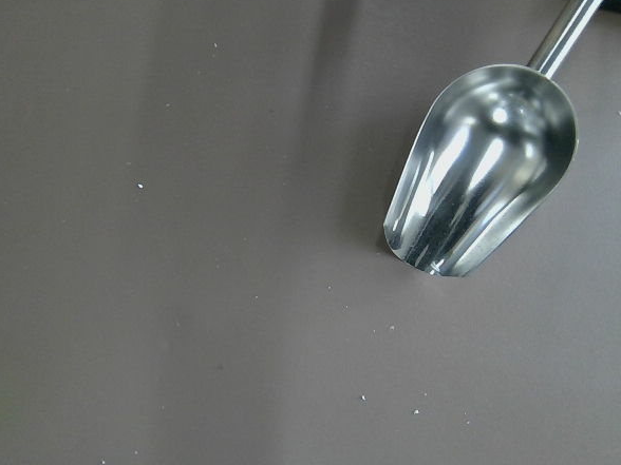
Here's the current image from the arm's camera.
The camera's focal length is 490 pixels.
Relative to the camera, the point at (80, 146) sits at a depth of 14 inches.
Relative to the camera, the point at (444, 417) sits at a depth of 14 inches.
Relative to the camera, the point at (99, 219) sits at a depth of 14 inches.
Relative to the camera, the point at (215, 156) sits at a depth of 14 inches.
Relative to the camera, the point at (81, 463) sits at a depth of 14 inches.
